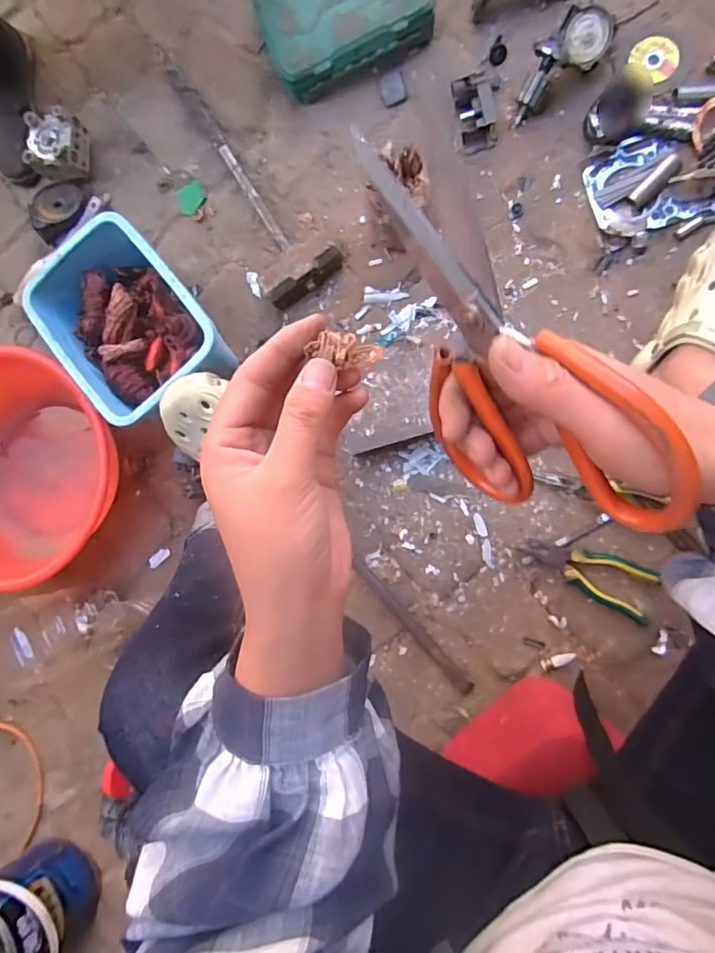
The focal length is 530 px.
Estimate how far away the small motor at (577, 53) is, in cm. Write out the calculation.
Edge pixels: (615, 20), (513, 125)
True size ≈ 19.9 cm
Size in pixels = √((615 − 513)² + (125 − 20)²) = 146 px
Depth = focal length × true size / size in pixels = 530 × 19.9 / 146 = 72.2 cm
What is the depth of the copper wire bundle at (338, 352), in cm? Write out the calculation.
Edge pixels: (304, 348), (382, 356)
True size ≈ 3.6 cm
Size in pixels = √((382 − 304)² + (356 − 348)²) = 78 px
Depth = focal length × true size / size in pixels = 530 × 3.6 / 78 = 24.5 cm
